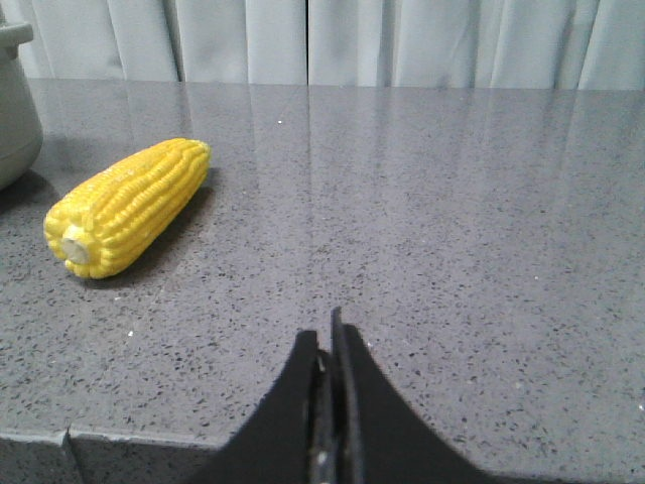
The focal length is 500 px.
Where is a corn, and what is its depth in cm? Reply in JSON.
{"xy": [104, 224], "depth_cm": 26.6}
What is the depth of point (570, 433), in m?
0.19
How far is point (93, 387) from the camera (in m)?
0.21
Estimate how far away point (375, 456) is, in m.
0.07
